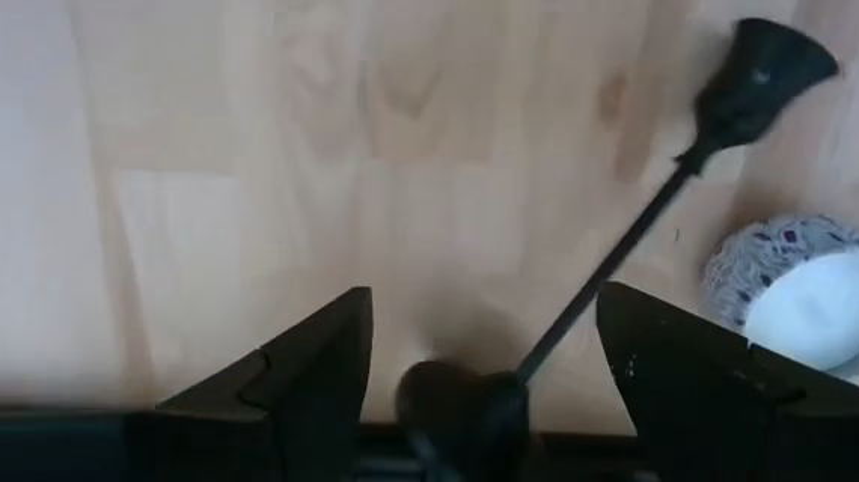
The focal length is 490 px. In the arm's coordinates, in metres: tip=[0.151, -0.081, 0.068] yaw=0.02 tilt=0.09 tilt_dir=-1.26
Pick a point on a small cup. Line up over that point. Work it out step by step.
Small cup: at (761, 74)
Spot straight below the gripper: (458, 175)
Gap right in the picture ~ 0.096 m
Gap up in the picture ~ 0.039 m
Picture right, in the arm's axes = (cos(yaw), sin(yaw)) = (cos(0.02), sin(0.02)) = (1.000, 0.020)
Picture up, in the arm's axes = (-sin(yaw), cos(yaw)) = (-0.020, 1.000)
Move = gap right * picture right + gap up * picture up = 0.096 * (1.000, 0.020) + 0.039 * (-0.020, 1.000) = (0.095, 0.041) m
Goal = tip + move = (0.151, -0.081) + (0.095, 0.041) = (0.246, -0.040) m
Distance to move = sqrt(0.095**2 + 0.041**2) = 0.103 m
Lined up before moving (within 0.02 m)? 0.103 >= 0.02, so no
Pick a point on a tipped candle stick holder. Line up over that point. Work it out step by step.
Tipped candle stick holder: at (636, 234)
Spot straight below the gripper: (458, 175)
Gap right in the picture ~ 0.071 m
Gap up in the picture ~ -0.023 m
Picture right, in the arm's axes = (cos(yaw), sin(yaw)) = (cos(0.02), sin(0.02)) = (1.000, 0.020)
Picture up, in the arm's axes = (-sin(yaw), cos(yaw)) = (-0.020, 1.000)
Move = gap right * picture right + gap up * picture up = 0.071 * (1.000, 0.020) + (-0.023) * (-0.020, 1.000) = (0.071, -0.022) m
Goal = tip + move = (0.151, -0.081) + (0.071, -0.022) = (0.222, -0.103) m
Distance to move = sqrt(0.071**2 + (-0.022)**2) = 0.074 m
Lined up before moving (within 0.02 m)? 0.074 >= 0.02, so no
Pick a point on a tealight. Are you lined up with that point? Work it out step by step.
Tealight: at (822, 302)
Spot straight below the gripper: (458, 175)
Gap right in the picture ~ 0.121 m
Gap up in the picture ~ -0.032 m
Picture right, in the arm's axes = (cos(yaw), sin(yaw)) = (cos(0.02), sin(0.02)) = (1.000, 0.020)
Picture up, in the arm's axes = (-sin(yaw), cos(yaw)) = (-0.020, 1.000)
Move = gap right * picture right + gap up * picture up = 0.121 * (1.000, 0.020) + (-0.032) * (-0.020, 1.000) = (0.122, -0.030) m
Goal = tip + move = (0.151, -0.081) + (0.122, -0.030) = (0.273, -0.111) m
Distance to move = sqrt(0.122**2 + (-0.030)**2) = 0.126 m
Lined up (within 0.02 m)? 0.126 >= 0.02, so no
